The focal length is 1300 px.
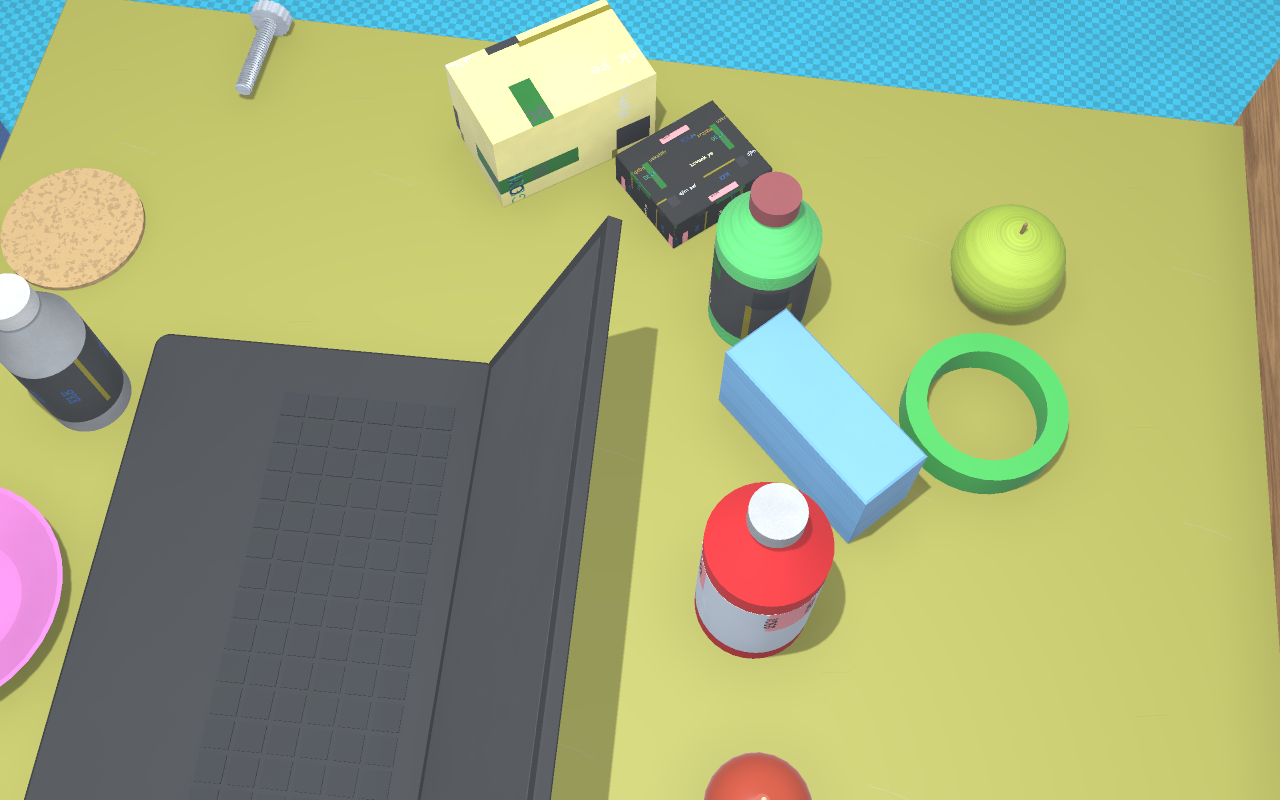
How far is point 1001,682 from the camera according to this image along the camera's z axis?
30.33 inches

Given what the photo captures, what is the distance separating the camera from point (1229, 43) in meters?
1.907

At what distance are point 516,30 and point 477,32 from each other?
0.057m

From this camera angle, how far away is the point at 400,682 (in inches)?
29.75

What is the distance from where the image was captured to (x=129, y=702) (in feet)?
2.464

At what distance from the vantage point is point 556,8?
1928 millimetres

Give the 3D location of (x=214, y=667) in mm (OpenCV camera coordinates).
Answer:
(-249, 157, 760)

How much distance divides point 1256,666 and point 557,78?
1.876ft

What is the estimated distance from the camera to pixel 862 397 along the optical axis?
2.523 feet

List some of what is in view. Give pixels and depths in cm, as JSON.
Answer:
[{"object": "bottle", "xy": [761, 568], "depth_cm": 66.1}]

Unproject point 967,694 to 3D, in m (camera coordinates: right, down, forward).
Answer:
(0.194, 0.174, 0.767)

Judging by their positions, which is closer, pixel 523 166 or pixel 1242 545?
pixel 1242 545

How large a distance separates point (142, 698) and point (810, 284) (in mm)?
470

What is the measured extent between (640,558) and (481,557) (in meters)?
0.114

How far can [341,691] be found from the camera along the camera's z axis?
754 millimetres

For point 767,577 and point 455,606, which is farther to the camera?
point 455,606

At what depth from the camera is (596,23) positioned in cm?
88.3

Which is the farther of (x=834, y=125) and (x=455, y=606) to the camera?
(x=834, y=125)
